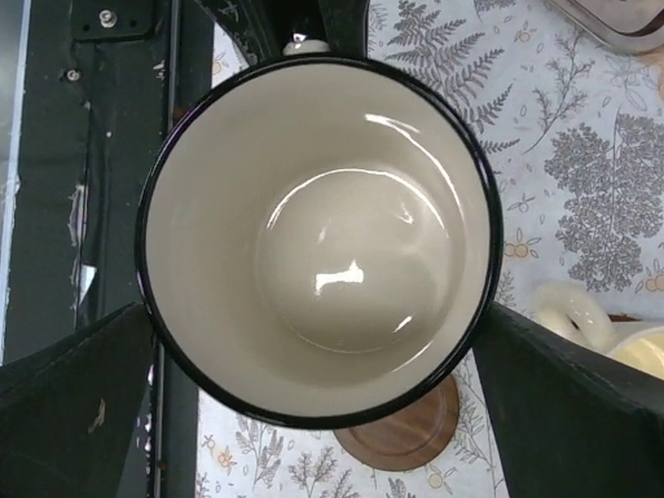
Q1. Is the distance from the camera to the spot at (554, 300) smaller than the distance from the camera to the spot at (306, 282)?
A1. no

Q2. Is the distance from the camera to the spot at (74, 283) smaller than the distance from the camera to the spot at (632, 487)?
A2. no

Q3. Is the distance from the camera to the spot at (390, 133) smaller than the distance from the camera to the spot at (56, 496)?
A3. no

